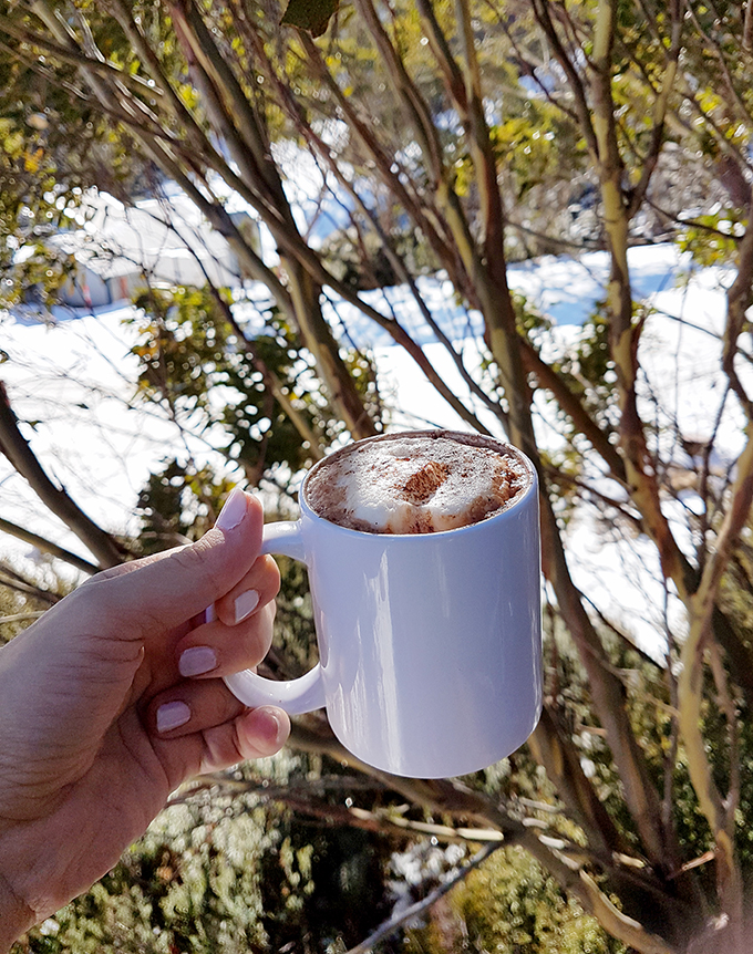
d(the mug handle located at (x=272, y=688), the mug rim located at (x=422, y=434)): 4 inches
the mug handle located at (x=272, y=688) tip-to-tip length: 3 inches
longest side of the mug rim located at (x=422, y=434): 3 inches
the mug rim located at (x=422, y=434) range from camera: 17 inches
